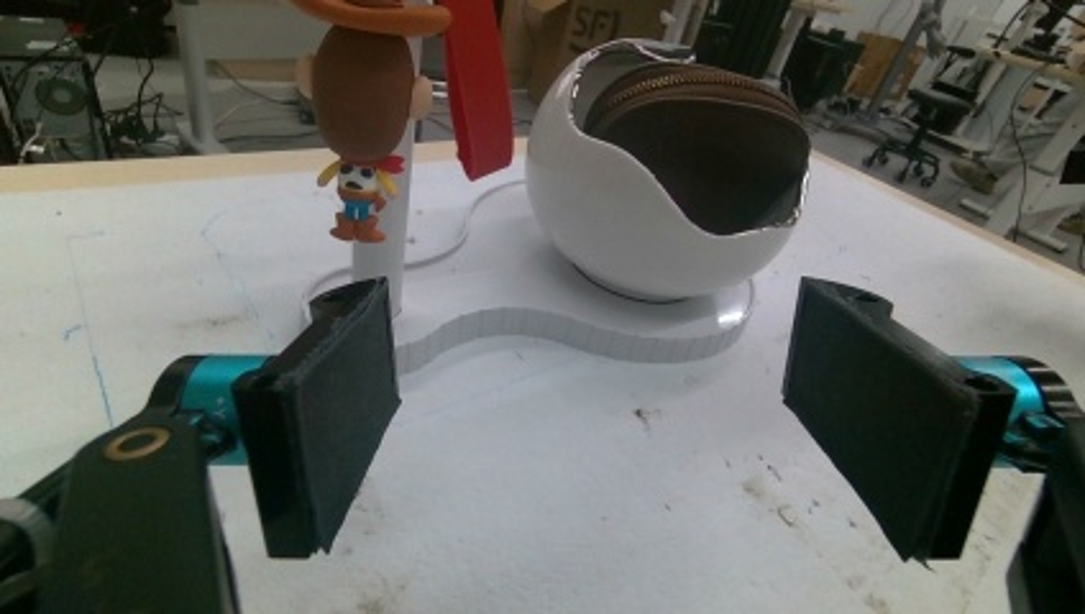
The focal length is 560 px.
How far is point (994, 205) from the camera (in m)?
2.933
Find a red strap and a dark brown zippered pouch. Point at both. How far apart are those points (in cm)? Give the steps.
Red strap: at (479, 103), depth ~ 18.6 cm
Dark brown zippered pouch: at (699, 121), depth ~ 23.3 cm
Offset across the image ~ 8.8 cm
Depth offset = 23.3 - 18.6 = 4.7 cm
Distance = sqrt(offset across the image**2 + depth offset**2) = sqrt(8.8**2 + 4.7**2) = 10.0 cm
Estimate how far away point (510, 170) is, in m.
0.414
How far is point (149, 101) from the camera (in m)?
1.699
